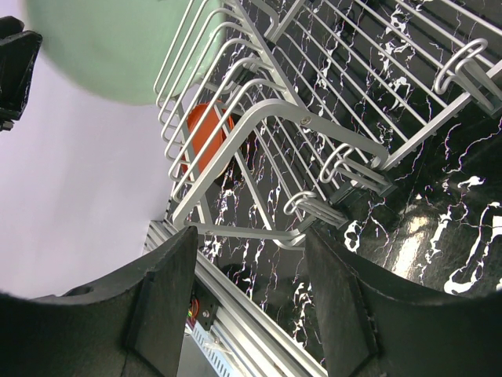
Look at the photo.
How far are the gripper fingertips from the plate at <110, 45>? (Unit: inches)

12.5

